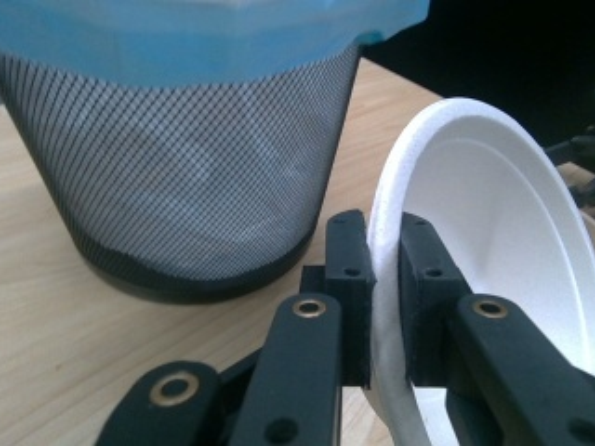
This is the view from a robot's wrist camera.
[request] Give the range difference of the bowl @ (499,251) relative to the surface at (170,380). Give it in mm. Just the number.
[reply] 138
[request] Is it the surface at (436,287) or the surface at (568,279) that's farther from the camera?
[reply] surface at (568,279)
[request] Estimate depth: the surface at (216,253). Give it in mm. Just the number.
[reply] 255
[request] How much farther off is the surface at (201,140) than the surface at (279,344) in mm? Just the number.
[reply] 133
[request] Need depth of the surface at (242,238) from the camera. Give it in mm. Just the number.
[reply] 252
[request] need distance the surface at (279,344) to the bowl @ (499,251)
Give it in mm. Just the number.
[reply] 171
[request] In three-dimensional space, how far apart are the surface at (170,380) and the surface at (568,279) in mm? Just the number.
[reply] 201
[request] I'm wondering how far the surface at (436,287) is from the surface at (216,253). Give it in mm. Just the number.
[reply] 196
